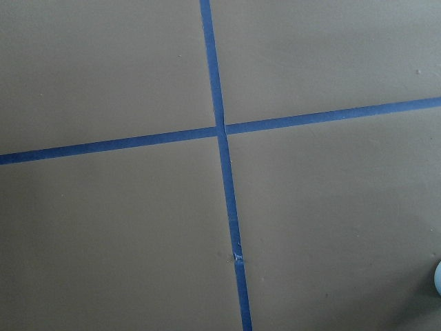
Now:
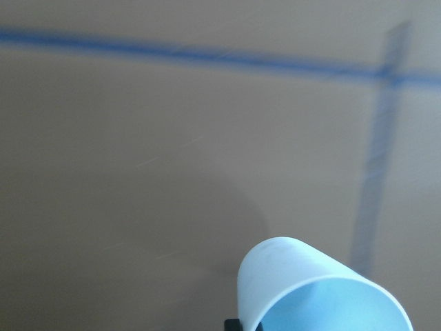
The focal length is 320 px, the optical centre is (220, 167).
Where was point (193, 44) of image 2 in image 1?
out of view
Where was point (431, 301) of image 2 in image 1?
out of view
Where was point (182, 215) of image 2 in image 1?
out of view
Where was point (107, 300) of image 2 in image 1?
out of view
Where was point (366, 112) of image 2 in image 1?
out of view
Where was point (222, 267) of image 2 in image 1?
out of view
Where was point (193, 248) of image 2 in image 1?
out of view
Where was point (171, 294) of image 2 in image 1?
out of view
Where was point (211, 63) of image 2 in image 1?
out of view
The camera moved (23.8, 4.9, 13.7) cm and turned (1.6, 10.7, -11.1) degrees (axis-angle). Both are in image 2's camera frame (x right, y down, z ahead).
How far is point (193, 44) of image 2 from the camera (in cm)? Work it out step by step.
Match in image 1: out of view, so can't triangulate
Depth by eye ≈ 23.5 cm
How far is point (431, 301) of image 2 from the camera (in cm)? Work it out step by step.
Match in image 1: out of view, so can't triangulate
Depth by eye ≈ 28.9 cm
